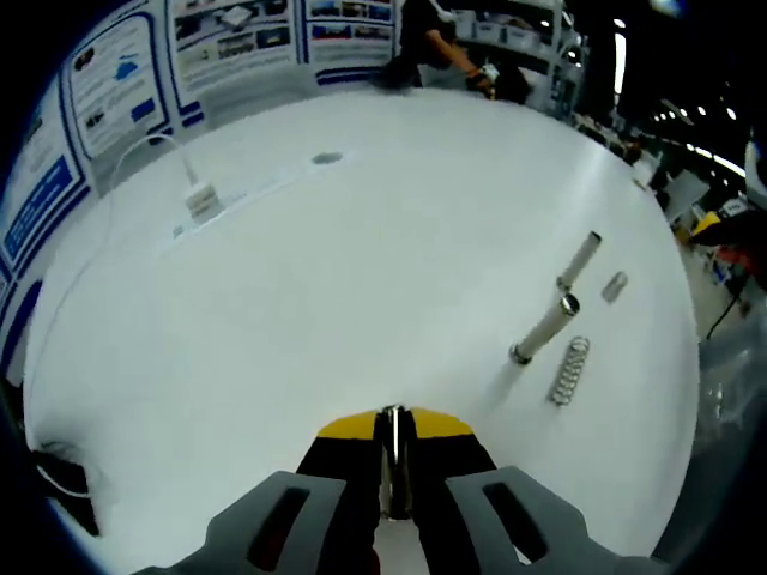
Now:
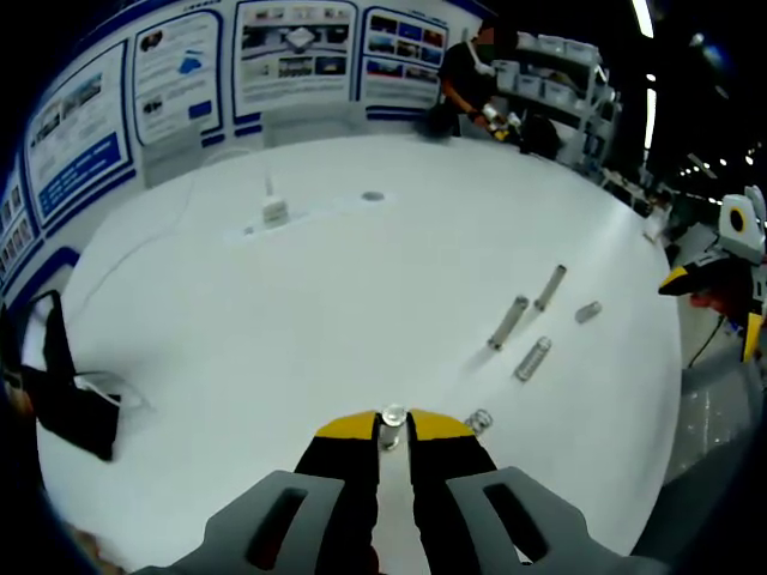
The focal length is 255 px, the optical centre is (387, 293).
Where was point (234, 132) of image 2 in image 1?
[181, 123]
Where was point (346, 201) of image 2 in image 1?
[294, 170]
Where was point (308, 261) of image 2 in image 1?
[244, 265]
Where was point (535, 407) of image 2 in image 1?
[577, 433]
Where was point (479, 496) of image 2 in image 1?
on the gripper
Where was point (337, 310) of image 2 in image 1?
[288, 340]
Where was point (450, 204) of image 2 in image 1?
[424, 157]
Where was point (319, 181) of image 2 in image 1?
[261, 153]
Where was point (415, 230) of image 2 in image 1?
[385, 195]
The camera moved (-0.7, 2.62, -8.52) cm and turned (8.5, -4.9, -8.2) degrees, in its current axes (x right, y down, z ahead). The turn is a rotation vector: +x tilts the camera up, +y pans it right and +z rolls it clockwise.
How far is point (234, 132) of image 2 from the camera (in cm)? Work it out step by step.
Match in image 1: (181, 123)
Lens distortion: too large to triangulate
Estimated depth ≈ 132.1 cm
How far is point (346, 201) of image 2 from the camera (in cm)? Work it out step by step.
Match in image 1: (294, 170)
Lens distortion: too large to triangulate
Estimated depth ≈ 39.4 cm
